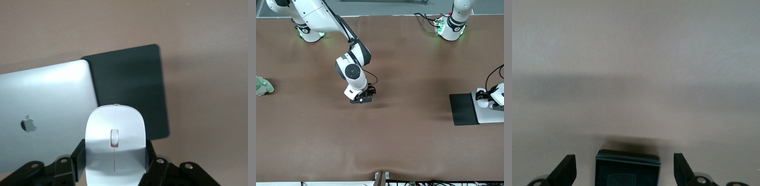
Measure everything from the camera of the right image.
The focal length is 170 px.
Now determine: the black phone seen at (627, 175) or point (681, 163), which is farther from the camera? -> the black phone seen at (627, 175)
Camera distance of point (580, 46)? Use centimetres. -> 17.7 centimetres
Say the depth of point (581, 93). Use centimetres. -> 18.4 centimetres
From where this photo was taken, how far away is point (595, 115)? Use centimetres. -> 18.7 centimetres
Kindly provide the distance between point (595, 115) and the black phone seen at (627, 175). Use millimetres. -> 74 millimetres
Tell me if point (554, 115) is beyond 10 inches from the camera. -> no
